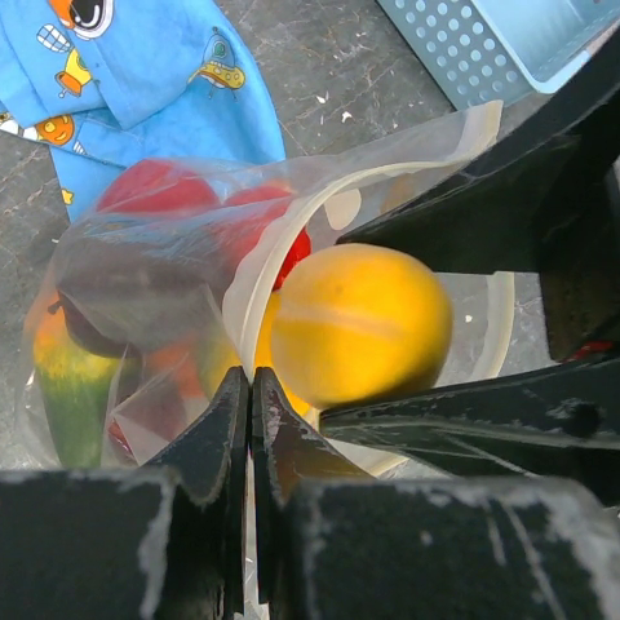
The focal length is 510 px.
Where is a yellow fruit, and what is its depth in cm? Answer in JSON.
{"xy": [361, 332], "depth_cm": 15.1}
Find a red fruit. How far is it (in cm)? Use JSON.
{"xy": [154, 186], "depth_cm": 28.1}
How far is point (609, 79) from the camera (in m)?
0.13
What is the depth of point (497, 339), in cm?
22.4
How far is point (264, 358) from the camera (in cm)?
18.4
